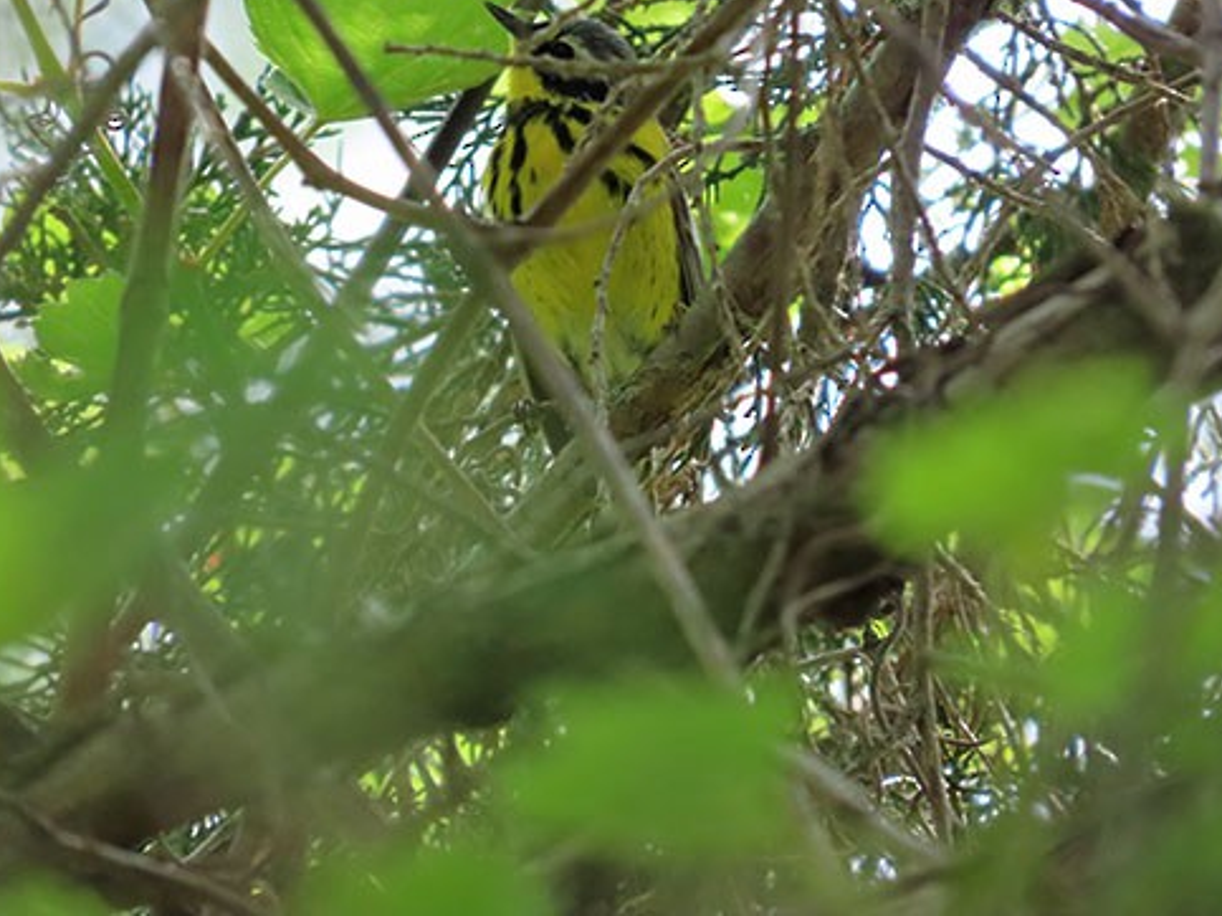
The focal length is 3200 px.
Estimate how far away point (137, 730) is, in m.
0.73
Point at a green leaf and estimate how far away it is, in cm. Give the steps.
Position in the image: (1010, 461)
Endpoints: (874, 519), (1152, 393)
Apparent size = √((1152 − 874)² + (519 − 393)²) = 305 px
Real size ≈ 5.0 cm
Distance = focal length × real size / apparent size = 3200 × 5.0 / 305 = 52.5 cm
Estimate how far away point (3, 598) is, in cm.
48.7
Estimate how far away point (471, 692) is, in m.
0.71
